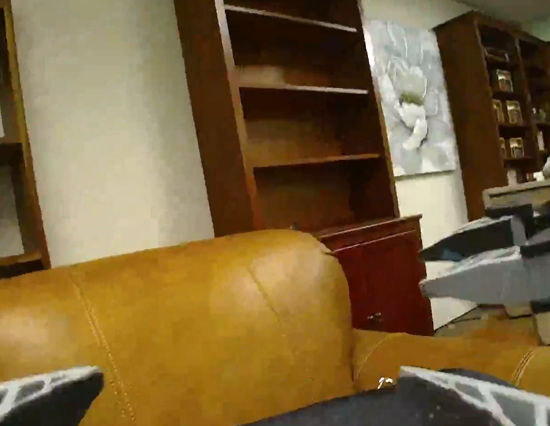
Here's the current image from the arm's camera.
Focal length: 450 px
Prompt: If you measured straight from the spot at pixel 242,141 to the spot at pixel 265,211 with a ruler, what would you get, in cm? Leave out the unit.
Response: 50.0

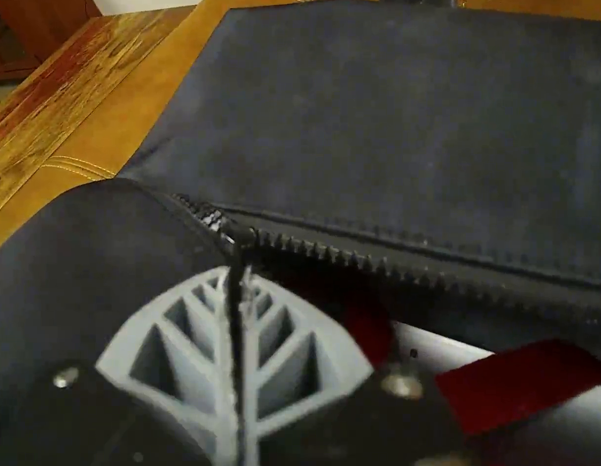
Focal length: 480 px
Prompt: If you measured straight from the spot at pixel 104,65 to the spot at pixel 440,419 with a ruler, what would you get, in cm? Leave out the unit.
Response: 112.2

